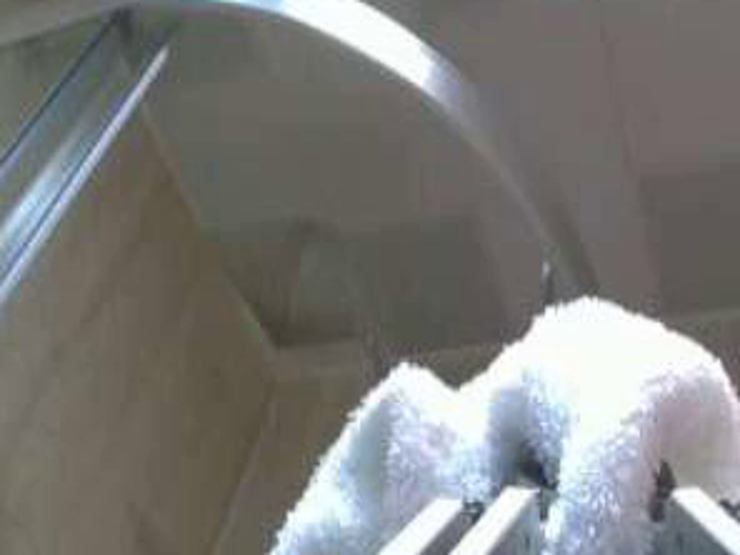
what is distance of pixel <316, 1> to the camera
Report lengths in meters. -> 0.96 m
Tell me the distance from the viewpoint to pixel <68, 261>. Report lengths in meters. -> 1.48 m
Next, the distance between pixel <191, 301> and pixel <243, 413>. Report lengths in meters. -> 0.22 m
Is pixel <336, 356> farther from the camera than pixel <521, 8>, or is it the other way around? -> Pixel <336, 356>
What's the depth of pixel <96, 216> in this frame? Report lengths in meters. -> 1.54 m
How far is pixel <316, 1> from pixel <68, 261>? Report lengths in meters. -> 0.70 m
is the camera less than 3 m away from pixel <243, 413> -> Yep
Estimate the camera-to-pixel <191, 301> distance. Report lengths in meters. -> 1.73 m
